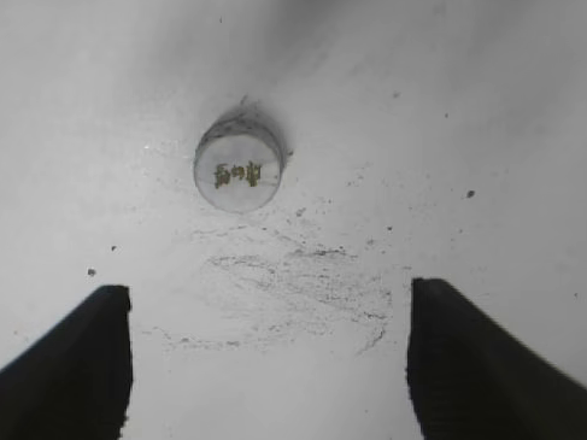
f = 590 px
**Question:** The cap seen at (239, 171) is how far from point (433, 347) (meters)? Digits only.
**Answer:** 0.102

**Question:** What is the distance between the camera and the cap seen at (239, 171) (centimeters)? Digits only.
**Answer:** 19.0

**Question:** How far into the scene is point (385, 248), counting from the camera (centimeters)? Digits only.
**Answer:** 21.8

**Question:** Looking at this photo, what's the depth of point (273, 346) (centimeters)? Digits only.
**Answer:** 23.4

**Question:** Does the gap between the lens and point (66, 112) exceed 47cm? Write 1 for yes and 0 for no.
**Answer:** 0

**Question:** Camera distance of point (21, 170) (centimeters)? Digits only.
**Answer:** 19.9

